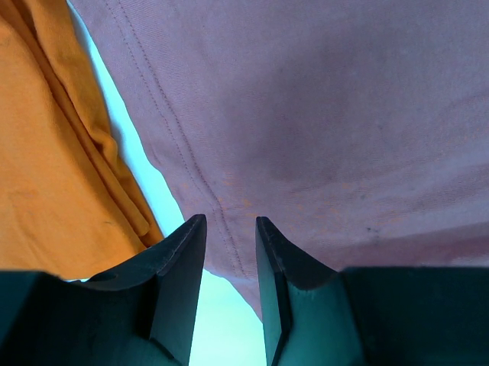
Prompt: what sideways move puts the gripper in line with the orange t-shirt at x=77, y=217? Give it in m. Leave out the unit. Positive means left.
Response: 0.098

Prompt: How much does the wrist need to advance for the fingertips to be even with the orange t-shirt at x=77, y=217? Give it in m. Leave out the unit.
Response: 0.022

